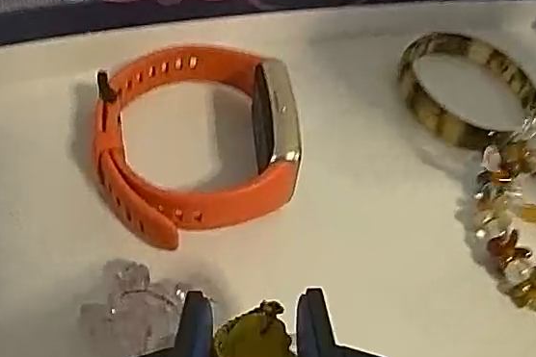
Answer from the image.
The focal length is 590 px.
direction to move the orange watch to reach the amber pendant, left or right: right
In this shot, the vertical image direction of the amber pendant with respect to the orange watch is down.
